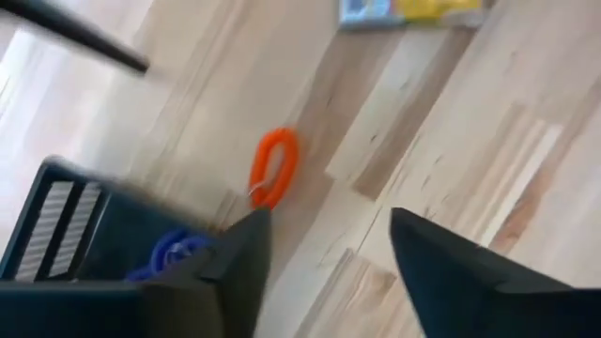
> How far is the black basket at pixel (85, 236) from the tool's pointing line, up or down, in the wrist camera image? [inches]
Down by 2.9 inches.
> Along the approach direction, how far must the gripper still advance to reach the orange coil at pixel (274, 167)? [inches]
4.7 inches.
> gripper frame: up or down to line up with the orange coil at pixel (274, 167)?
Down.
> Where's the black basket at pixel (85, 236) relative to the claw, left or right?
Left.
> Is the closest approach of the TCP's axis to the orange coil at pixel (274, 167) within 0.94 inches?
No.
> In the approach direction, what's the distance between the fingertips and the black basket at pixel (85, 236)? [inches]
4.3 inches.
